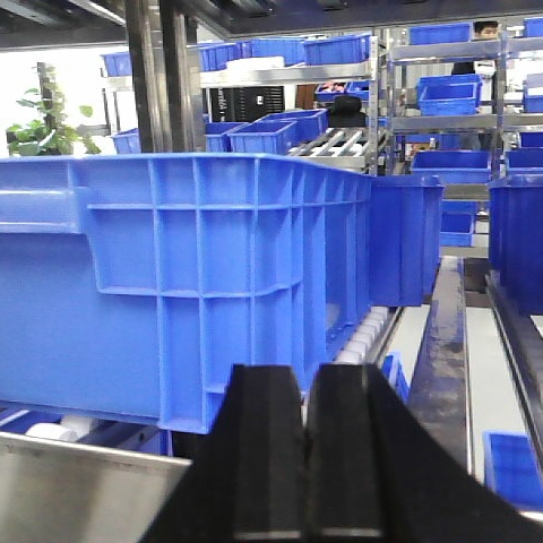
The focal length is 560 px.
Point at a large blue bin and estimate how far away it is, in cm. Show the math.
Pixel: (406, 200)
Endpoints: (400, 305), (408, 175)
Apparent span = √((408 - 400)² + (305 - 175)²) = 130 px
True span ≈ 17.1 cm
Depth = focal length · true span / apparent span = 560 · 17.1 / 130 = 73.7 cm
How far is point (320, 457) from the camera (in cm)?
8.6
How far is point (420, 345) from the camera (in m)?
0.484
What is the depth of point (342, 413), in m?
0.097
